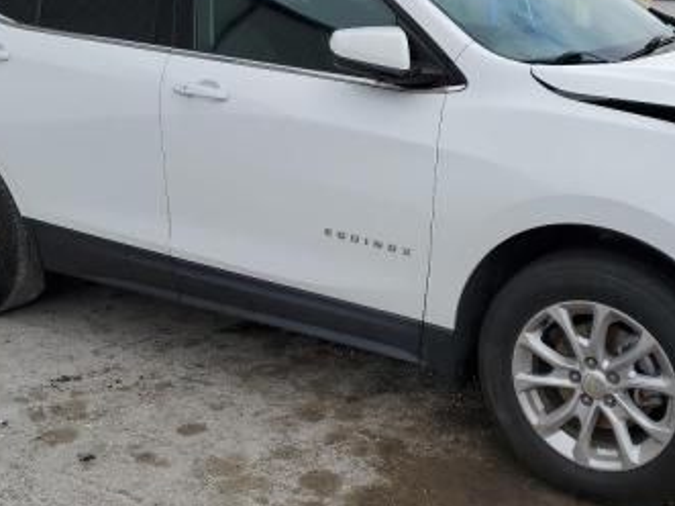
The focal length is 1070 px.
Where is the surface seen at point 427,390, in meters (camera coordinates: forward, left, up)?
(3.98, -0.33, -0.51)

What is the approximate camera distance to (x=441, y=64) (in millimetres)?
3176

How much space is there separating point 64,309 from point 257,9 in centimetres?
188

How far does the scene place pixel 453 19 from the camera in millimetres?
3287

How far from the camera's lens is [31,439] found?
145 inches

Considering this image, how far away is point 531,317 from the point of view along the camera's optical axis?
10.1 ft

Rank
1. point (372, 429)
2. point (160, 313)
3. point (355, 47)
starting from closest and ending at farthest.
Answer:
point (355, 47)
point (372, 429)
point (160, 313)

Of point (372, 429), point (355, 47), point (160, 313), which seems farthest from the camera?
point (160, 313)

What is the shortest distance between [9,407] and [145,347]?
25.9 inches

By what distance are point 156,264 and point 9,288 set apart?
903 mm

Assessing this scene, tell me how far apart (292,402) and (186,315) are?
3.45ft

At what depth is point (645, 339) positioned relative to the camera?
290cm

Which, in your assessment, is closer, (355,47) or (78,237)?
(355,47)

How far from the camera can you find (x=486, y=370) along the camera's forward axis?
3.25 meters

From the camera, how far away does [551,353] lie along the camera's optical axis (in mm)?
3092

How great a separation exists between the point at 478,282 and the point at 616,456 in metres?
0.64

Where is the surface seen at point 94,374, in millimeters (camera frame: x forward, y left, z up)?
(4191, 916, -457)

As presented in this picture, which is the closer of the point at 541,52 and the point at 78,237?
the point at 541,52

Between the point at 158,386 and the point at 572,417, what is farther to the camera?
the point at 158,386

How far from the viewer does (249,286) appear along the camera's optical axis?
12.3 ft

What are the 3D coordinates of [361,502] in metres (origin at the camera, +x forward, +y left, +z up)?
(3.22, -0.08, -0.74)

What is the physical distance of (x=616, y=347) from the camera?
302 cm

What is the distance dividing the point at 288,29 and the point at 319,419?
134 centimetres
